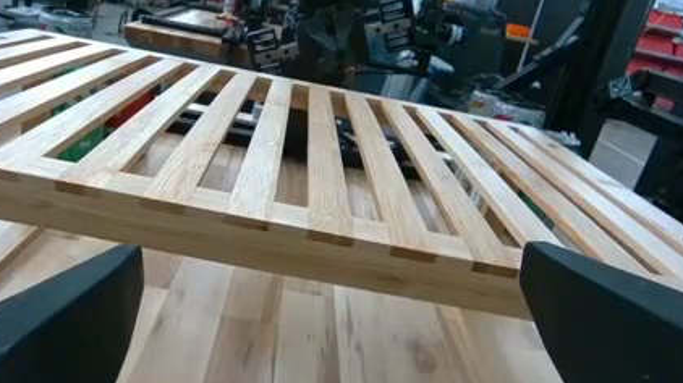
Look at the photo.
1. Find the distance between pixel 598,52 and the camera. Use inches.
28.9
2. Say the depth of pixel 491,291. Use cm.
17.9
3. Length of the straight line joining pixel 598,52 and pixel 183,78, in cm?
62.2
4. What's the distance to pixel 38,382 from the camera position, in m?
0.067
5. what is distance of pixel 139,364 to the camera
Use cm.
32.2
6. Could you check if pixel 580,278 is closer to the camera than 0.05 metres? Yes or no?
No
